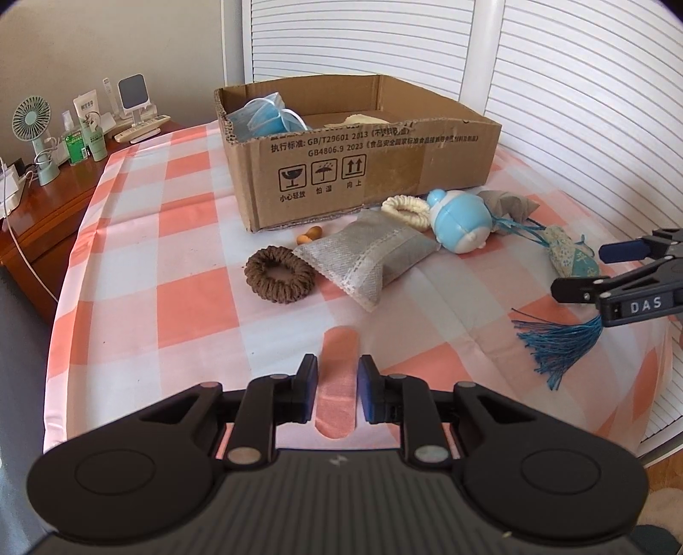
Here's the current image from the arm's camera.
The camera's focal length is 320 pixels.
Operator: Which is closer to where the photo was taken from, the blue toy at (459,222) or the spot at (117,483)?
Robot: spot at (117,483)
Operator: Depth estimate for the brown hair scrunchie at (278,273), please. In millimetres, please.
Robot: 205
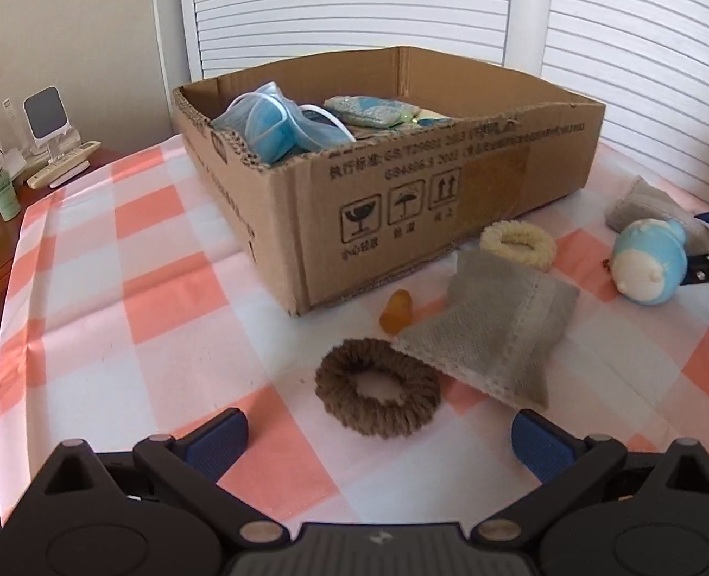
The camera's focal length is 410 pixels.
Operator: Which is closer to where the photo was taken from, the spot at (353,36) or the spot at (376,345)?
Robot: spot at (376,345)
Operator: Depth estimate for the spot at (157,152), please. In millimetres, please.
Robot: 358
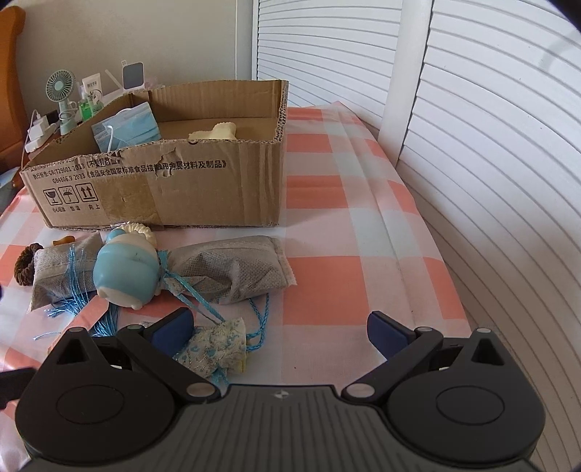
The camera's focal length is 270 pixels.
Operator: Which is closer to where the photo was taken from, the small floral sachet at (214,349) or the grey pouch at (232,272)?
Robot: small floral sachet
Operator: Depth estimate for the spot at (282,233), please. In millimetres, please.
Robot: 210
